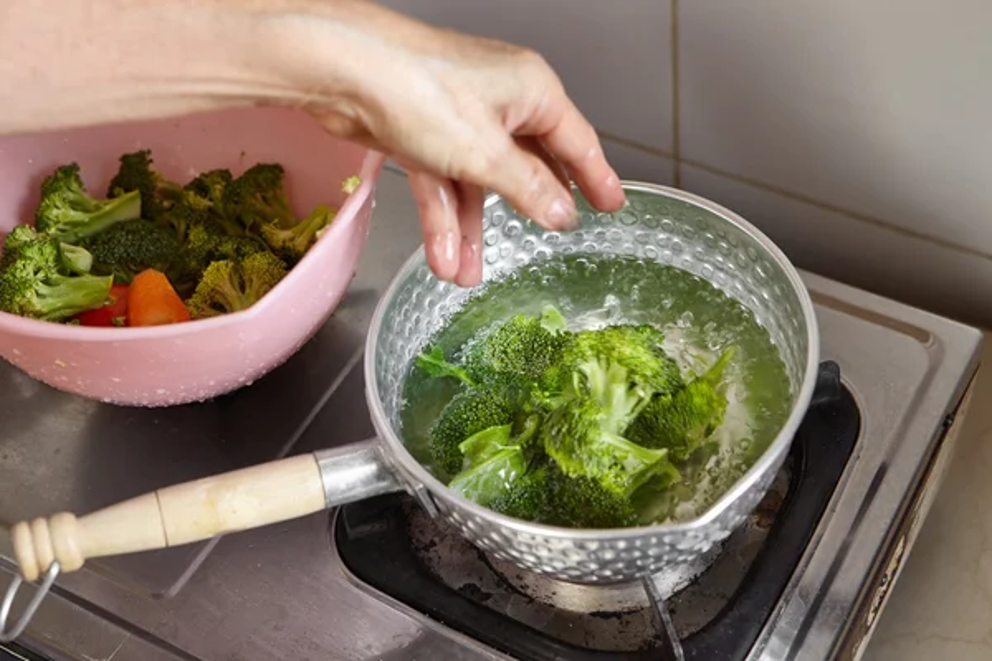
**Question:** Estimate the orange vegetable piece at pixel column 154, row 301's real width, not how big it looks in the image. Answer in a sentence.
**Answer:** That'd be about 2.6cm.

**Question:** Give me the longest visible dimension of the pot handle at pixel column 207, row 509. Tell me briefly.
**Answer:** Somewhere around 14.9cm.

**Question:** distance between the pot handle at pixel column 207, row 509 and the cooked broccoli at pixel column 564, row 501? Answer in a sentence.
**Answer:** I'd say 14.1cm.

**Question:** The pot handle at pixel column 207, row 509 and the orange vegetable piece at pixel column 154, row 301: which one is nearer to the camera? Tell me briefly.
**Answer:** The pot handle, I think.

**Question:** How wide is the pot handle at pixel column 207, row 509 where the fingers would close on it? Answer in a sentence.
**Answer:** I'd put it at 2.2cm.

**Question:** Please tell me the depth of the broccoli floret at pixel column 600, row 443 as seen from the camera. Tell me briefly.
**Answer:** Looks like 67.9cm.

